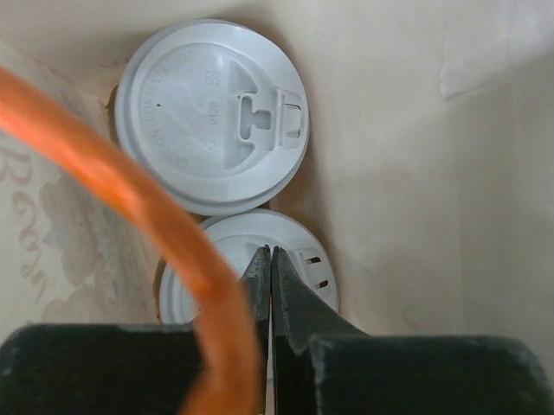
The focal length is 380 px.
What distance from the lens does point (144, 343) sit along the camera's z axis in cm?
3.4

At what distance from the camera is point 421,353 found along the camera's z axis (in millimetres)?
33

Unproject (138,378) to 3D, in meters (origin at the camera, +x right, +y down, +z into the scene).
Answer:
(-0.012, 0.014, 0.031)

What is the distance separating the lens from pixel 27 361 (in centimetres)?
3.2

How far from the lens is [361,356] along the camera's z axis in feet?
0.107

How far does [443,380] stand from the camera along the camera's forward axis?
0.031 metres

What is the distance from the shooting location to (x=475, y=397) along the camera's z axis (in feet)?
0.101

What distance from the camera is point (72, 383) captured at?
0.101 feet

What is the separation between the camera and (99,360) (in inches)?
1.27

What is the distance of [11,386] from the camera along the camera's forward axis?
0.031m
